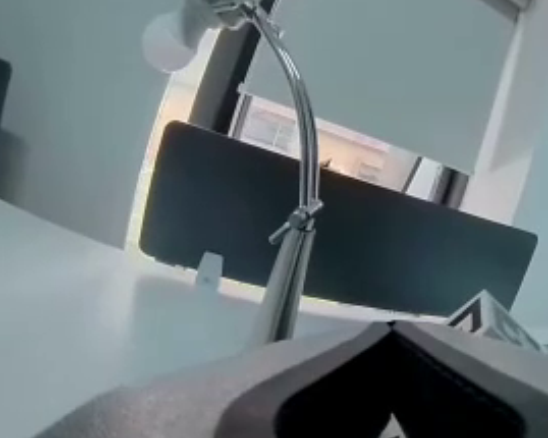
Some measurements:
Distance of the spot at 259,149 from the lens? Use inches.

Its depth is about 20.2 in.

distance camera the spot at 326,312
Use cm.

Around 58.1 cm.

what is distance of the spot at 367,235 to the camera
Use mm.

Depth: 539 mm.

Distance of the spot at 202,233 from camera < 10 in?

No.

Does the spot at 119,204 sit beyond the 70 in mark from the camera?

No.

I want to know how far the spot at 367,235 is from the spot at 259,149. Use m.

Somewhere around 0.240 m.

